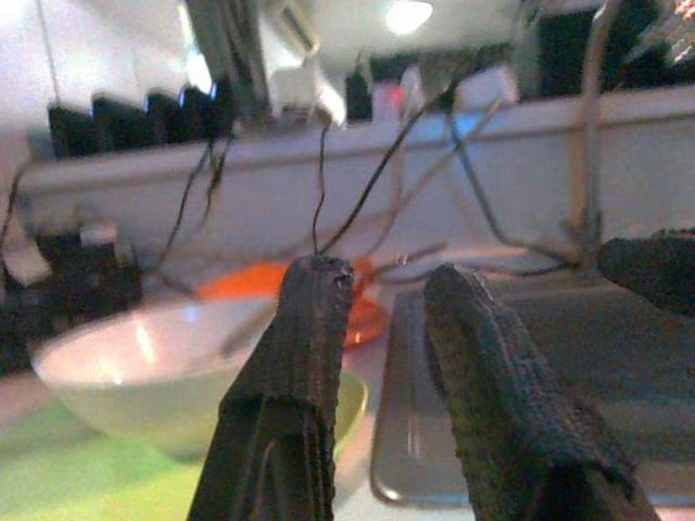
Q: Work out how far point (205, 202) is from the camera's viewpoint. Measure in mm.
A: About 689 mm from the camera.
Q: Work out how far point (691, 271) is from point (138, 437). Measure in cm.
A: It comes to 25.2 cm.
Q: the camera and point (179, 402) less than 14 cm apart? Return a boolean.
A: False
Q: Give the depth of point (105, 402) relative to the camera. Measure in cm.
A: Around 19.9 cm.
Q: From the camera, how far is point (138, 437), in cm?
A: The depth is 21.9 cm.
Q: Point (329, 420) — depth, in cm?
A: Roughly 6.7 cm.
